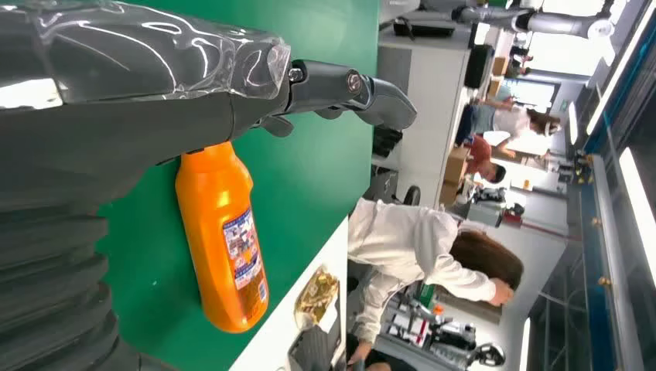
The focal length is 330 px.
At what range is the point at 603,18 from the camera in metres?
1.33

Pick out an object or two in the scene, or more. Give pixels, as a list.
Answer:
- bottle (225, 240)
